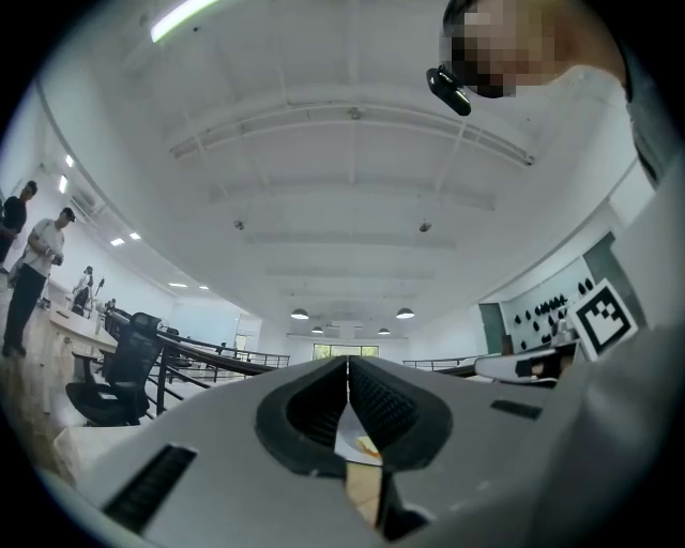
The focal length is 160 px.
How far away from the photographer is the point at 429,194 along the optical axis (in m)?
2.569

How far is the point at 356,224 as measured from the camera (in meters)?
3.508

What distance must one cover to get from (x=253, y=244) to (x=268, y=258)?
0.693m

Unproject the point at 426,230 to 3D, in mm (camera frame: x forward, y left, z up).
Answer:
(2407, -1336, 696)

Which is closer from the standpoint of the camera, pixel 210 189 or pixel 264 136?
pixel 264 136

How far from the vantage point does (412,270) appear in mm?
4841

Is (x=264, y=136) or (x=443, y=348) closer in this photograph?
(x=264, y=136)

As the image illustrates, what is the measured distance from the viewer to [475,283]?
3.363 metres

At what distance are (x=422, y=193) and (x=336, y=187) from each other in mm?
1541

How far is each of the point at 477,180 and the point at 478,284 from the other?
2.388 meters

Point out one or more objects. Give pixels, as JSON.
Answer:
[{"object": "food", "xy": [368, 445]}]

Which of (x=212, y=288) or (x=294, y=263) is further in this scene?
(x=294, y=263)

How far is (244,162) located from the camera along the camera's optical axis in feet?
7.036

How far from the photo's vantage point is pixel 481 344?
11.061 ft

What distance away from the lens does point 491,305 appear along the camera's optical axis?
12.149 ft

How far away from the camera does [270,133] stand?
1.778m

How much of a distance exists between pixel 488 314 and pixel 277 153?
6142 mm

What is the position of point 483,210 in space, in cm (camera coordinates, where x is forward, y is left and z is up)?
(267.2, -295.2, 134.4)
